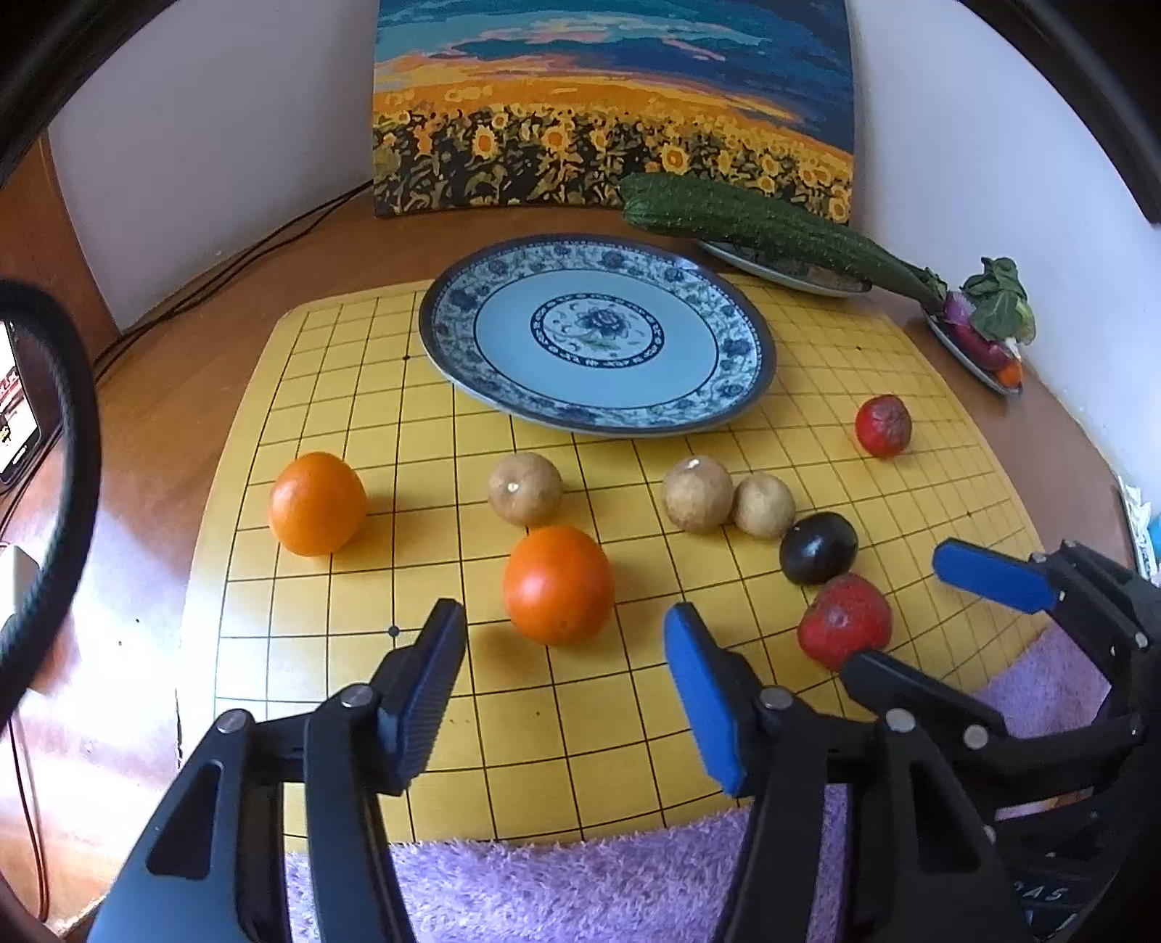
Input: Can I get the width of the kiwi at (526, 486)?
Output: 0.023 meters
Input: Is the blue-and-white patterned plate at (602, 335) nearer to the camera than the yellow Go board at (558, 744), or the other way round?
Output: the yellow Go board
